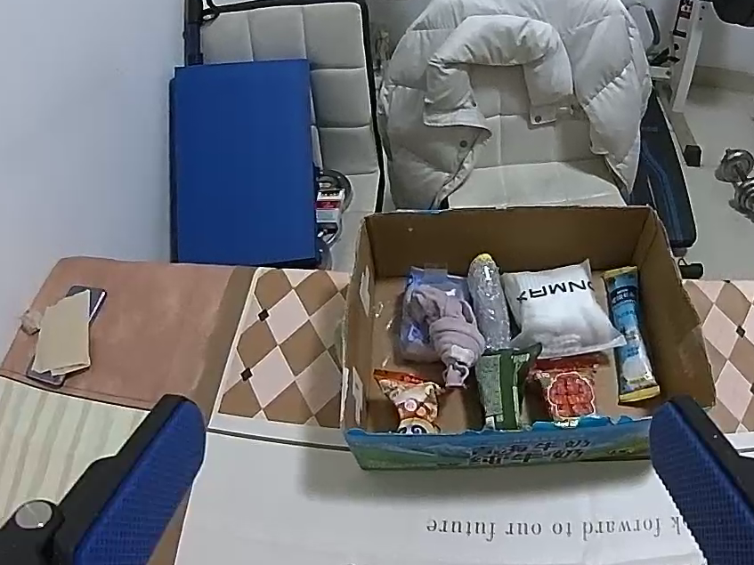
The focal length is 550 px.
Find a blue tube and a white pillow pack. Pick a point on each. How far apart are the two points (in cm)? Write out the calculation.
Blue tube: pixel (630, 343), depth ~ 55.1 cm
White pillow pack: pixel (555, 307), depth ~ 55.3 cm
Difference in the image plane ~ 9.6 cm
Depth difference = 55.3 - 55.1 = 0.2 cm
Distance = sqrt(difference in the image plane**2 + depth difference**2) = sqrt(9.6**2 + 0.2**2) = 9.6 cm
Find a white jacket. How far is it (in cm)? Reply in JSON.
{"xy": [527, 39], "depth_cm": 101.2}
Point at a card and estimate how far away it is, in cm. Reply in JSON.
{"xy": [65, 334], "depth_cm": 59.6}
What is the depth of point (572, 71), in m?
1.070
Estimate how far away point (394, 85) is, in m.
1.092
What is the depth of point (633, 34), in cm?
103.9
